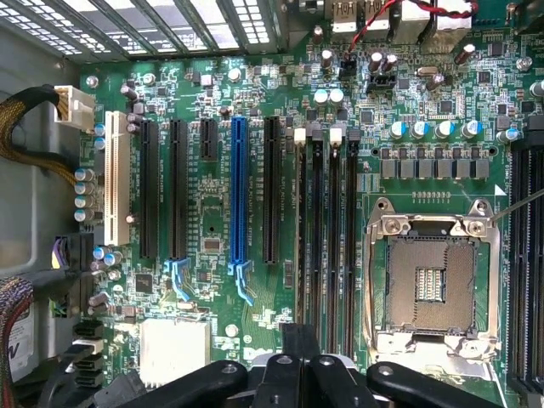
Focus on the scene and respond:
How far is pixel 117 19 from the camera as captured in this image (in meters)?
0.177

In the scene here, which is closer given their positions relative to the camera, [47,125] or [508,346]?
[508,346]

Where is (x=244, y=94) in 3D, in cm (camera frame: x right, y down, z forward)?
(-1.7, -7.3, 21.5)

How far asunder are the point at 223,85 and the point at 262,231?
0.098 m

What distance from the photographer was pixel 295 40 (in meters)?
0.210

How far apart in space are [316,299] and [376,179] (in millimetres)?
82

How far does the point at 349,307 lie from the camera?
0.205 meters

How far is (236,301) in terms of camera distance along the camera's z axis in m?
0.217

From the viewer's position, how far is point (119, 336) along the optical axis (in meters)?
0.228

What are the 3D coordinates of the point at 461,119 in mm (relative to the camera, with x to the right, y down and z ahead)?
(113, -53, 197)

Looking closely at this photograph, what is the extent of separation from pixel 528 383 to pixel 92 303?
26.7 centimetres

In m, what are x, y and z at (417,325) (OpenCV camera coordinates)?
(0.088, 0.071, 0.199)

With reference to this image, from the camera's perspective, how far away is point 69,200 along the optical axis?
0.746 ft

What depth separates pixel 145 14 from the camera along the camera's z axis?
171mm

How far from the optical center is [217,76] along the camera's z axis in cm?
21.7

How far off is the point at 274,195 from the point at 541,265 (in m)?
0.159

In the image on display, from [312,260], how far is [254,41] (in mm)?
137

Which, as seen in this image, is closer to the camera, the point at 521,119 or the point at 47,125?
the point at 521,119

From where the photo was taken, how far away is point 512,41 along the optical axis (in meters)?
0.192

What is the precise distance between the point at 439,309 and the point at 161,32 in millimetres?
231
